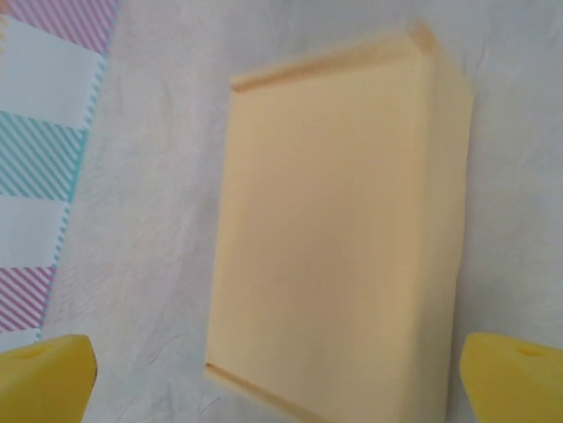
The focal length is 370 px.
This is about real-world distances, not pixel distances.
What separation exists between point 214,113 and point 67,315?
11.26 inches

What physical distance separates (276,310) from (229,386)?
5.1 cm

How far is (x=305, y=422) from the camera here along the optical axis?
145 mm

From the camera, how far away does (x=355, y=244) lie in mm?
135

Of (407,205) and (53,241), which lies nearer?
(407,205)

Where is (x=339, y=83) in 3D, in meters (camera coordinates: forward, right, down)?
(0.145, 0.023, -0.051)

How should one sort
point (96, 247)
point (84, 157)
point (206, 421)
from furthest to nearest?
point (84, 157), point (96, 247), point (206, 421)

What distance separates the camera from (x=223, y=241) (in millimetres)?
181

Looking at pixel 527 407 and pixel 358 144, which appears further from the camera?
pixel 358 144

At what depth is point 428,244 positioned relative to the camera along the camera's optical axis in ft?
0.41

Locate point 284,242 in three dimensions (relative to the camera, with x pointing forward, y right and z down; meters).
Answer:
(0.156, 0.001, 0.013)

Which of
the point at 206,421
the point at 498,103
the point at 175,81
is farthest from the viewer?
the point at 175,81

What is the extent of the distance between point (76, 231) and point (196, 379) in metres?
0.23

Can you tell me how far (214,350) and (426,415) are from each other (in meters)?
0.10

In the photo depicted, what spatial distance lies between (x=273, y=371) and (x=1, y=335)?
0.44 m

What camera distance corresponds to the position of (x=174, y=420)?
0.851 feet

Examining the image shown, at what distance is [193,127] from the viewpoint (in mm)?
272

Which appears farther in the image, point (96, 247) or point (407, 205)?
point (96, 247)

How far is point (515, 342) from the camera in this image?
0.274 ft

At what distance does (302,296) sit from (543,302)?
89mm

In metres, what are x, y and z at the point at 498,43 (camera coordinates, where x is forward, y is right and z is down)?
(0.150, 0.089, -0.069)

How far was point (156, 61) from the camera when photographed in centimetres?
31.1

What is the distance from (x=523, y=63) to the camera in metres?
0.14
